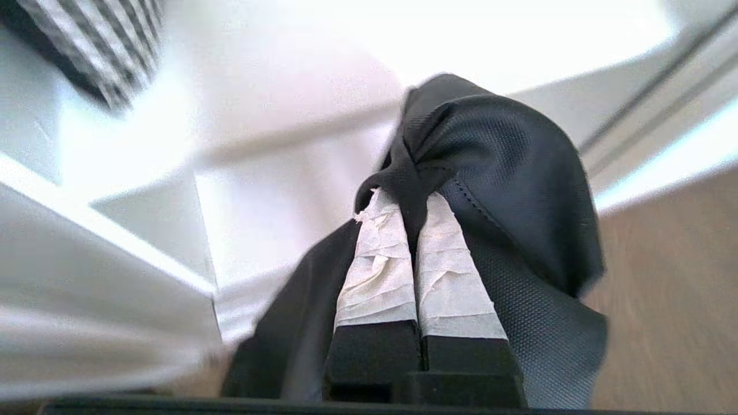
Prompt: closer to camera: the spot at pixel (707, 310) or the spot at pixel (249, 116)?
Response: The spot at pixel (249, 116).

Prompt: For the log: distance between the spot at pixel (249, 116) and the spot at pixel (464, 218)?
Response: 32.9 centimetres.

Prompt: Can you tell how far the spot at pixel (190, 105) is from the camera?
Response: 40.3 centimetres.

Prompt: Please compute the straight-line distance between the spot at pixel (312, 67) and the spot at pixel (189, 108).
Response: 13.8 centimetres.

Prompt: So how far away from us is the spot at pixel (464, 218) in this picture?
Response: 13.2 centimetres.

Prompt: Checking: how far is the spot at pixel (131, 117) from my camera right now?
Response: 38.8 centimetres.

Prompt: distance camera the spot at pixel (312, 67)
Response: 42.1 centimetres.

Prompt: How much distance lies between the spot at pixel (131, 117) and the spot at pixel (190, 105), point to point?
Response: 5.9 centimetres.

